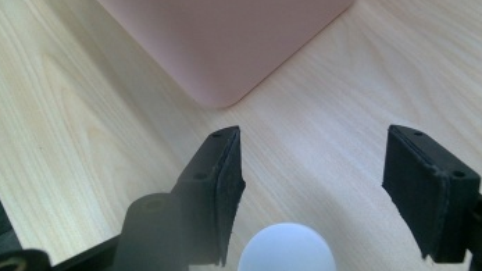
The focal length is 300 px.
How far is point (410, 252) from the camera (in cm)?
16.9
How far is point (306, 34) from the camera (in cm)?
20.7
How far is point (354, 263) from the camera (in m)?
0.17
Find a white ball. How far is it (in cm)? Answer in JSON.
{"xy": [286, 264], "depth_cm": 12.4}
